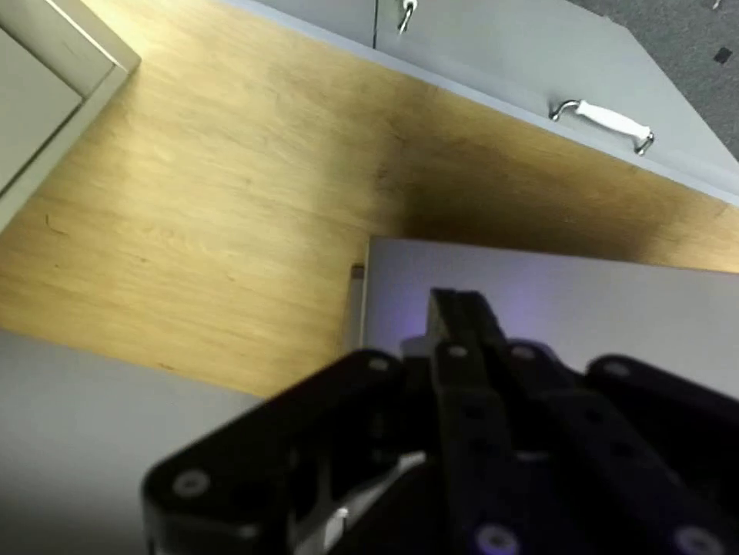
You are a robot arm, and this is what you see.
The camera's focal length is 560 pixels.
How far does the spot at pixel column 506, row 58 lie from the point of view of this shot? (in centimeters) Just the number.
80.3

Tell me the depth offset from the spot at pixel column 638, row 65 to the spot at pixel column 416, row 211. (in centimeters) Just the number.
-37.8

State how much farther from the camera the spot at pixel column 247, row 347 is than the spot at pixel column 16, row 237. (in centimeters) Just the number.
15.4

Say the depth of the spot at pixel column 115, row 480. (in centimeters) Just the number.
114.9

